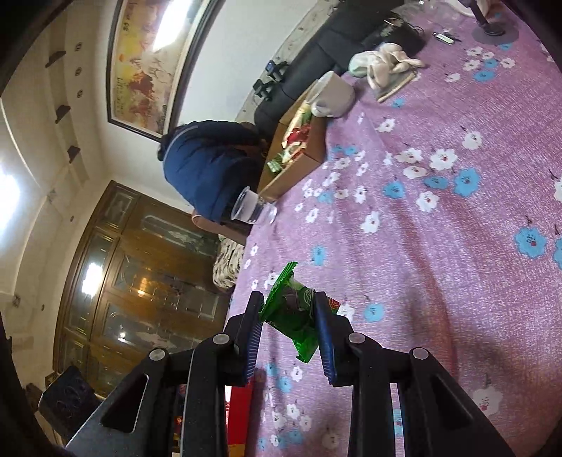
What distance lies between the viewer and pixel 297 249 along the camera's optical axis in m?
0.301

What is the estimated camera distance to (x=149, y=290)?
2.583 metres

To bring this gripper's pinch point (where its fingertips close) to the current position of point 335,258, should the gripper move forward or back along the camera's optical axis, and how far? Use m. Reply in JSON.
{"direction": "forward", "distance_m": 0.095}

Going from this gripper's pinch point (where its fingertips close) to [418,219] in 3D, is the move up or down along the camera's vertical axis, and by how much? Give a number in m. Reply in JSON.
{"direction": "up", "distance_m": 0.055}

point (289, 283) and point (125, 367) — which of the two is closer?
point (289, 283)

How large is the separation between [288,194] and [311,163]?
0.288ft

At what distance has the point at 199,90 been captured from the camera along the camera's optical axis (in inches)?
54.72

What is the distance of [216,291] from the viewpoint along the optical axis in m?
3.117

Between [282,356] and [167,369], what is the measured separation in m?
0.197

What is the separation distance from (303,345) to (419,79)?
1.044ft

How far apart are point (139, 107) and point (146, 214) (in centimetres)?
176.0

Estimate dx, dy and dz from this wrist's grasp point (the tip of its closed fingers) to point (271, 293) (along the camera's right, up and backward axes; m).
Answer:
(-0.011, 0.005, -0.001)

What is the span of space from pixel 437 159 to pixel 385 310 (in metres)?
0.134

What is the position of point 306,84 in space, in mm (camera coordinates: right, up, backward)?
(121, 968, -1072)

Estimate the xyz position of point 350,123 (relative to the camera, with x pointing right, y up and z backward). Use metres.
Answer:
(0.102, 0.193, -0.302)

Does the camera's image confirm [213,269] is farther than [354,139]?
Yes

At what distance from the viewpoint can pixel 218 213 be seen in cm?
101.5

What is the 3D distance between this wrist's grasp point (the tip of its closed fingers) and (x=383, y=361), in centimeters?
7.4

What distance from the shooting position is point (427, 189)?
0.145m

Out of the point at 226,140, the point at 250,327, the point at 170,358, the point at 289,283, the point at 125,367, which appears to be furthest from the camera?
the point at 125,367

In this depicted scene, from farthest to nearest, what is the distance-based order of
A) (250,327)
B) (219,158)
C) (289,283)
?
(219,158) > (289,283) > (250,327)

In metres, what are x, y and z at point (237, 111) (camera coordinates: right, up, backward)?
(-0.420, 1.122, -1.576)

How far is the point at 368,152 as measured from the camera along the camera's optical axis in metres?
0.233

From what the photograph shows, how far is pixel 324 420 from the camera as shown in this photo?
14.2cm

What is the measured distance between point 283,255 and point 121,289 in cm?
315.3

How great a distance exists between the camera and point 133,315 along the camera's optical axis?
234.3 cm

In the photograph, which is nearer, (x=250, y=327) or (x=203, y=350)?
(x=203, y=350)
